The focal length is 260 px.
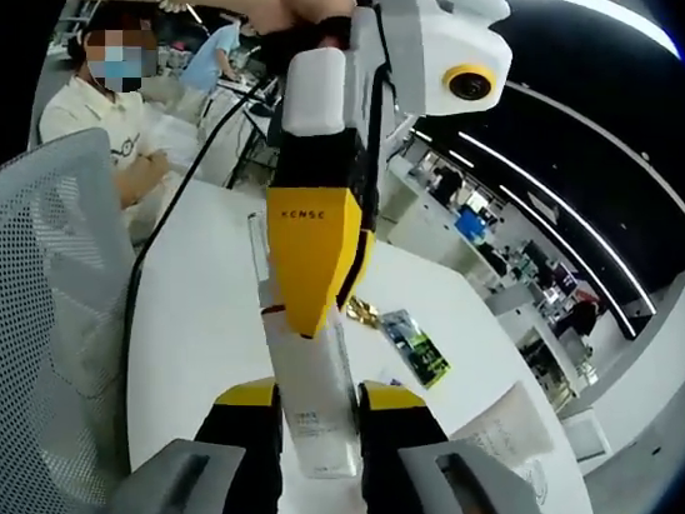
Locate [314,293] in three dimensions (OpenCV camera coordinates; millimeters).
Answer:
(-9, 11, 81)

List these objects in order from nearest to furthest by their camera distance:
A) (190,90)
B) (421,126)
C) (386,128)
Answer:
(386,128) < (190,90) < (421,126)

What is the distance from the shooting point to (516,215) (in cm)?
502.2

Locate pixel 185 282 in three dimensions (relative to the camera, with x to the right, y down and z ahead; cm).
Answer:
(-18.7, 2.9, 27.7)

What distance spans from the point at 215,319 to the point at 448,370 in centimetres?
42.6

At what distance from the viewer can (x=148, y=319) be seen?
8.21 inches

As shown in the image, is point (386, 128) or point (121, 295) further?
point (121, 295)

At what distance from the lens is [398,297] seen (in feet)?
1.886

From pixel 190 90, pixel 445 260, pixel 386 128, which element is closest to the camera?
pixel 386 128

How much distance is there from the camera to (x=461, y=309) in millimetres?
780

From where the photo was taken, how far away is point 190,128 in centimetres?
130.7

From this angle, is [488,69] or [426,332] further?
[426,332]

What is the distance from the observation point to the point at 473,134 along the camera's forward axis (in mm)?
4714

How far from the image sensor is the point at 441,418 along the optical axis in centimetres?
34.1

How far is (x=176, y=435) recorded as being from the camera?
0.478ft

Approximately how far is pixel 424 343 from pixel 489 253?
2373 mm

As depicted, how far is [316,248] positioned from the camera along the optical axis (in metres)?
0.078

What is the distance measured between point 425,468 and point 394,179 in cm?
400.9

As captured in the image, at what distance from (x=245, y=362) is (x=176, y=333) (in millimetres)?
79

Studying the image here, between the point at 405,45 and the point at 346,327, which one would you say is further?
the point at 346,327

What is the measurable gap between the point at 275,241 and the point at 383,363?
346 mm

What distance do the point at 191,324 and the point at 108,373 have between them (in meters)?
0.110

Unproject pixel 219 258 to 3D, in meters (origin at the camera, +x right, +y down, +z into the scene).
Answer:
(-0.173, 0.001, 0.345)
